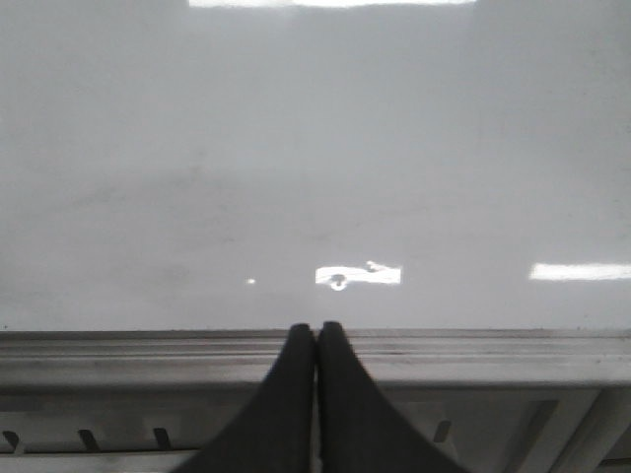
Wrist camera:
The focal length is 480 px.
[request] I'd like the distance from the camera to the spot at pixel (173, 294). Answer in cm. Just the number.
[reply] 19.4
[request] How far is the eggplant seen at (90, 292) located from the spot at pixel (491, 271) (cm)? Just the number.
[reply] can't see any eggplant
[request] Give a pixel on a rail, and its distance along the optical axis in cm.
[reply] (473, 360), 17.6 cm
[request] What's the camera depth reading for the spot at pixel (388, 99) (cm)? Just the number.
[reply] 21.2
